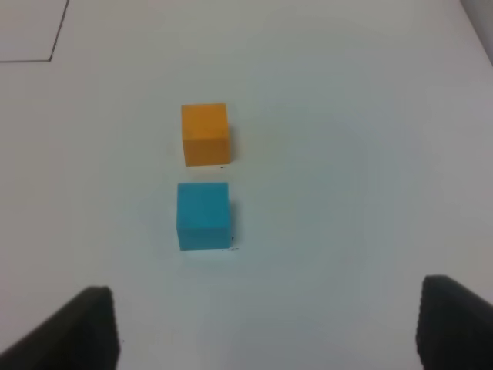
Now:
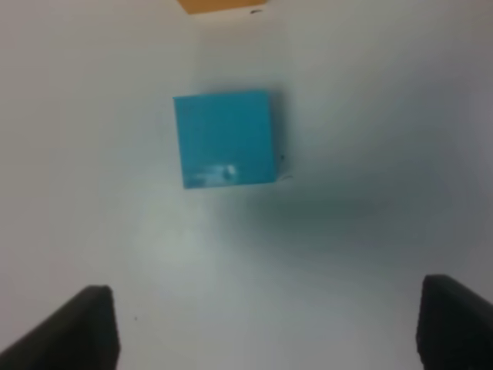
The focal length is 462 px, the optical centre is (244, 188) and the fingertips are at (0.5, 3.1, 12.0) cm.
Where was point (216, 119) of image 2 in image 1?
[199, 194]
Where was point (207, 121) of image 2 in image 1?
[195, 195]
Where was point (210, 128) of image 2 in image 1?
[196, 199]
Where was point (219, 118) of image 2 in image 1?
[202, 194]
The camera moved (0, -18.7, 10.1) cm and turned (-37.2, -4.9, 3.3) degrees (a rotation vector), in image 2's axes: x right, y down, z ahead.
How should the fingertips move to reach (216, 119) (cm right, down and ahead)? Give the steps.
Match in image 1: (199, 194)
Lens distortion: small
Without the rotation = (199, 194) rotated by (37.2, 4.9, -3.3) degrees = (224, -150)
Shift in y = -150 - 119 = -269 px
Pixels from centre = -150 - 188 = -338 px
Depth = (focal length · move down - pixels from centre · move ahead) / shift = (462 · (-18.7) - (-338) · 10.1) / (-269) = (-8639.4 - (-3413.8)) / (-269) = -5225.6 / (-269) = 19.4 cm
Right of the camera = (x - centre x) · depth / focal length = (216 - 244) · 19.4 / 462 = -1.2 cm
Down from the camera = (y - centre y) · depth / focal length = (119 - 188) · 19.4 / 462 = -2.9 cm
From the fingertips = (right, down, depth) - fingertips = (-1.2, -2.9, 19.4) - (0.5, 3.1, 12.0) = (-1.7, -6.0, 7.4) cm
Between the fingers? no
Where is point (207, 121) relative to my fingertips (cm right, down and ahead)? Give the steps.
Match in image 1: (195, 195)
Lens distortion: small
Without the rotation = (195, 195) rotated by (37.2, 4.9, -3.3) degrees = (220, -148)
Shift in y = -148 - 121 = -269 px
Pixels from centre = -148 - 188 = -336 px
Depth = (focal length · move down - pixels from centre · move ahead) / shift = (462 · (-18.7) - (-336) · 10.1) / (-269) = (-8639.4 - (-3393.6)) / (-269) = -5245.8 / (-269) = 19.5 cm
Right of the camera = (x - centre x) · depth / focal length = (207 - 244) · 19.5 / 462 = -1.6 cm
Down from the camera = (y - centre y) · depth / focal length = (121 - 188) · 19.5 / 462 = -2.8 cm
From the fingertips = (right, down, depth) - fingertips = (-1.6, -2.8, 19.5) - (0.5, 3.1, 12.0) = (-2.1, -5.9, 7.5) cm
Between the fingers? no
